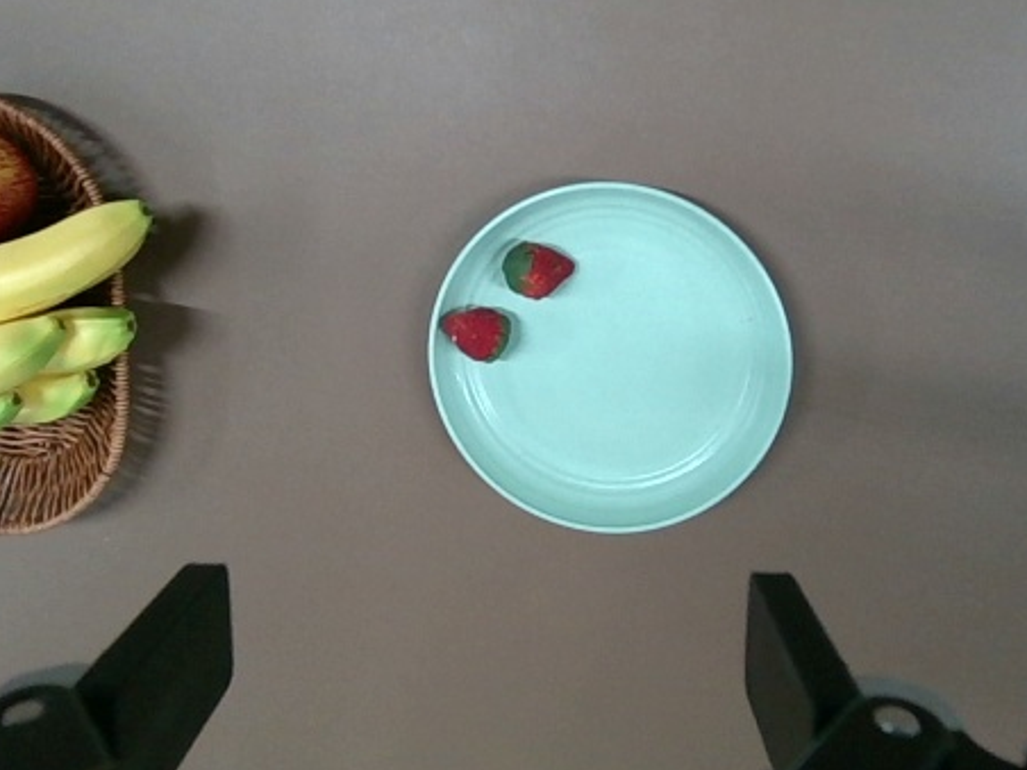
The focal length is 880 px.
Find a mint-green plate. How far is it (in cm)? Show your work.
Location: (632, 403)
Edge pixels: (430, 356), (791, 356)
Span in the image = 791 - 430 = 361 px
Real span ≈ 19.8 cm
Distance = focal length · real span / span in the image = 880 · 19.8 / 361 = 48.3 cm
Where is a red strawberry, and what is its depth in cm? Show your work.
Location: (535, 269)
Edge pixels: (514, 247), (555, 288)
Span in the image = √((555 - 514)² + (288 - 247)²) = 58 px
Real span ≈ 3.2 cm
Distance = focal length · real span / span in the image = 880 · 3.2 / 58 = 48.6 cm
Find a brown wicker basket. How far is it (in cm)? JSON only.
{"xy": [21, 478], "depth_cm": 57.4}
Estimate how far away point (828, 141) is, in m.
0.463
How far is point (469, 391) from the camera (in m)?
0.510
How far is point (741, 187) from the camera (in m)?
0.475
